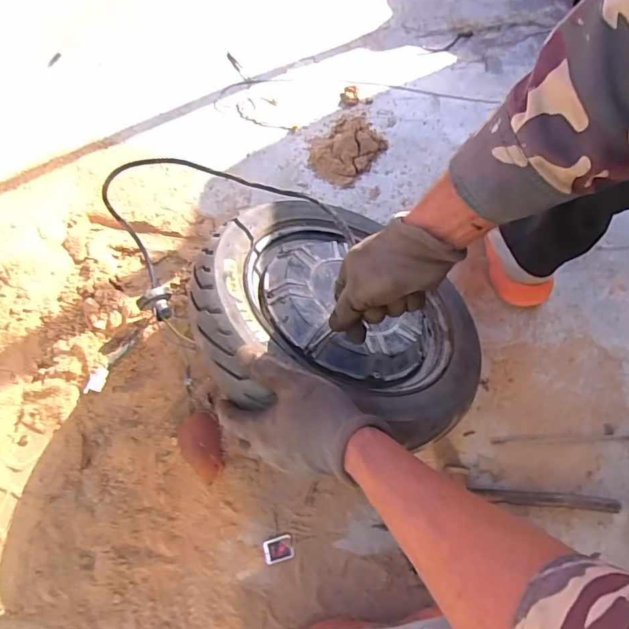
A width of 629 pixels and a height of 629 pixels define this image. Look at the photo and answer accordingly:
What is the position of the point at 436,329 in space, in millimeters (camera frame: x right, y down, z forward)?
(159, 20, 608)

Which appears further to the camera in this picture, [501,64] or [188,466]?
[501,64]

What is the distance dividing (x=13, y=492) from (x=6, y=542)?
6.0 cm

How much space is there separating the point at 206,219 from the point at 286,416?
0.495 m

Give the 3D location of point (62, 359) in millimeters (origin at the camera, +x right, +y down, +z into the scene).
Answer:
(-350, 63, 678)

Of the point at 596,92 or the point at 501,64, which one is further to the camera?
the point at 501,64

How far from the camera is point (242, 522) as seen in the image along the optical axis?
0.622 metres

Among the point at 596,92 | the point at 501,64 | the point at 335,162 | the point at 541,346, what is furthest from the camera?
the point at 501,64

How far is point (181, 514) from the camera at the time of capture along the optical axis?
2.047ft

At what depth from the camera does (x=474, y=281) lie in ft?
2.426

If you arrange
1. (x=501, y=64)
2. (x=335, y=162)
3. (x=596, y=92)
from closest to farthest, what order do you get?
(x=596, y=92), (x=335, y=162), (x=501, y=64)

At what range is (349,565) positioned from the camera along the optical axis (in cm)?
59.2

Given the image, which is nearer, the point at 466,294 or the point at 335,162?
the point at 466,294

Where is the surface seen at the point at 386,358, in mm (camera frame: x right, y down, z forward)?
(79, 48, 518)

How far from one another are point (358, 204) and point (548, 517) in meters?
0.542

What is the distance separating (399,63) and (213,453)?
0.830m

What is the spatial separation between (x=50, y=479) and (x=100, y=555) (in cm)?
11.8

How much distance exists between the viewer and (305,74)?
941 mm

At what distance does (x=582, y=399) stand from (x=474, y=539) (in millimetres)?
463

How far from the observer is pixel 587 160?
0.981 feet

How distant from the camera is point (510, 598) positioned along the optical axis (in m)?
0.251

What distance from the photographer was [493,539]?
28.0 centimetres

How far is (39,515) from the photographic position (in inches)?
24.21
